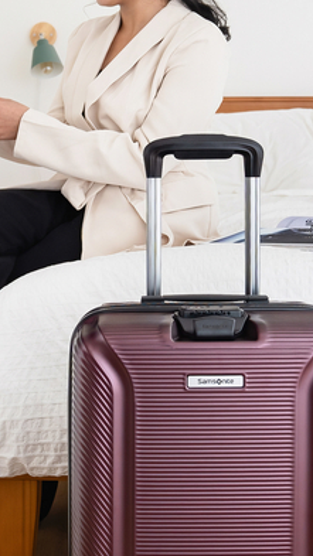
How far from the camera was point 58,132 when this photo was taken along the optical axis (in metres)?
1.55

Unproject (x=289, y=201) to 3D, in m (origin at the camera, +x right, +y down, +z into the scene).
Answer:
(0.38, -0.22, 2.44)

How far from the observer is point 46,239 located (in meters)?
1.72

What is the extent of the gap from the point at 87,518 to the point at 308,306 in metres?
0.35

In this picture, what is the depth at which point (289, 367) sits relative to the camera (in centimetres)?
93

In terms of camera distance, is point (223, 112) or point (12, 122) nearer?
point (12, 122)

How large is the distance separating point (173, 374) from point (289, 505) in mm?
200

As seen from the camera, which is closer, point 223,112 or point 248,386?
point 248,386

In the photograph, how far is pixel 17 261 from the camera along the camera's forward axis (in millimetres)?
1706

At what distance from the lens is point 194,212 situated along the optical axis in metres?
1.64

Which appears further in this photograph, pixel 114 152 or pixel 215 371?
pixel 114 152

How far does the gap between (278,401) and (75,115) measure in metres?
1.07

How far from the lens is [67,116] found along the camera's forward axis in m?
1.88

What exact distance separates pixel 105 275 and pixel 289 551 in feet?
1.67

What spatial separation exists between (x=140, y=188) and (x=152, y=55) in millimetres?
300

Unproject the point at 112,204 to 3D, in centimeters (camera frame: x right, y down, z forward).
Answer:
(-9, -14, 164)

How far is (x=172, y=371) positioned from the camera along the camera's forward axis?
0.91 m

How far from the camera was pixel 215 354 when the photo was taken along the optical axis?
36.1 inches

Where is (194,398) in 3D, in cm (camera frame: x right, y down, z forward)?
(4, 13, 92)

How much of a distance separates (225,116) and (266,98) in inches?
16.4

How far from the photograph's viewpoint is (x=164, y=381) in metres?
0.92

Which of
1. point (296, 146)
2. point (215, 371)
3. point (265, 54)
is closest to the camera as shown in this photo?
point (215, 371)

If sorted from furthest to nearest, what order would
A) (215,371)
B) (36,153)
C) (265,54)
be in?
(265,54) > (36,153) > (215,371)
